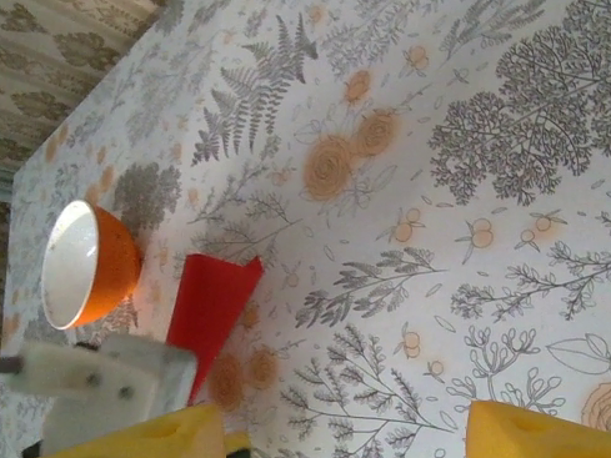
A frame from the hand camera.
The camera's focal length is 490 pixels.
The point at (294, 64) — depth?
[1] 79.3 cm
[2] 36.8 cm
2

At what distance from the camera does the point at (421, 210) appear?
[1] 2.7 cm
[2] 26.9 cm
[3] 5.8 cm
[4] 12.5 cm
2

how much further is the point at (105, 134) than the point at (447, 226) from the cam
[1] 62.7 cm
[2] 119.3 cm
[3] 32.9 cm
3

